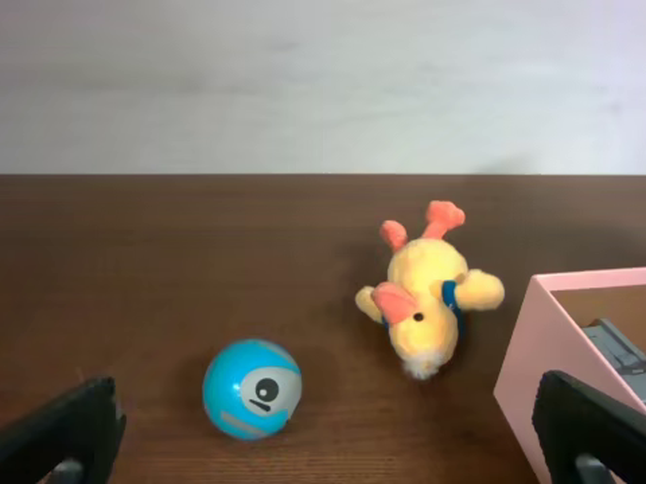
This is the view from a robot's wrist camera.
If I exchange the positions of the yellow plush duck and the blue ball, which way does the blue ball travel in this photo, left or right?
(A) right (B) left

(A)

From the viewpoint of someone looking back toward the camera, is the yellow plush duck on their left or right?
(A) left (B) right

(A)

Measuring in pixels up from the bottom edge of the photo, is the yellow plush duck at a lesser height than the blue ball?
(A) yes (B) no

(B)

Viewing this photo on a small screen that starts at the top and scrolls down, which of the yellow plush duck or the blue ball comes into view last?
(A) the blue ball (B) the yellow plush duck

(A)

